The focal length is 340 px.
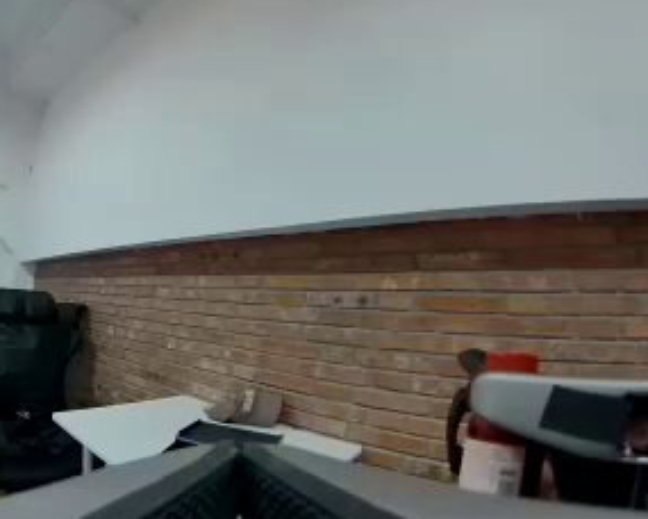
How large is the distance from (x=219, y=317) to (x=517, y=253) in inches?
42.28

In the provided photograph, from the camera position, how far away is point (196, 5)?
160.5 cm

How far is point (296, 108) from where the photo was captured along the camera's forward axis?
116.3 cm

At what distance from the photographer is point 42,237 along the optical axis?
2135 millimetres

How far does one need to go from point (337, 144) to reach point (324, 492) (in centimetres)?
107.9

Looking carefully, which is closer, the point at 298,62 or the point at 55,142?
the point at 298,62

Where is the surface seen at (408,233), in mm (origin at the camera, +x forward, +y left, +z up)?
(1079, -259, 80)

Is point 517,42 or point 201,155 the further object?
point 201,155

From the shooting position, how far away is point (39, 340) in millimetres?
1327

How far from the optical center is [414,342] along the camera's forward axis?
101.2cm

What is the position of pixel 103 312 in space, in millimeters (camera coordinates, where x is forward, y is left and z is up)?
(1776, 1320, -325)

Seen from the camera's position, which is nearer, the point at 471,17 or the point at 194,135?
the point at 471,17

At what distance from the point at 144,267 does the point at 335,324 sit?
3.689ft

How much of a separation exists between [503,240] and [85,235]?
2.09 metres

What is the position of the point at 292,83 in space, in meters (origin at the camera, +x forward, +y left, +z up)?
(1.193, 0.094, 0.646)

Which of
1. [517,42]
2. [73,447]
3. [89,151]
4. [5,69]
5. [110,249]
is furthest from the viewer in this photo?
[5,69]

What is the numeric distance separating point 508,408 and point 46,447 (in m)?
1.69

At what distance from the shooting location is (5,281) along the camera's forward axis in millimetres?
2318

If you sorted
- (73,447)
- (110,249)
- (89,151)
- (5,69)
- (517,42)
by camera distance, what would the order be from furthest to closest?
(5,69) → (89,151) → (110,249) → (73,447) → (517,42)

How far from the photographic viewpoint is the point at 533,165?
2.712ft

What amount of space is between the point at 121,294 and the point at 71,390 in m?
0.93

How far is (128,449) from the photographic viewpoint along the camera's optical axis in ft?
2.38

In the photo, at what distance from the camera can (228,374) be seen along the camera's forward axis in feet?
4.20
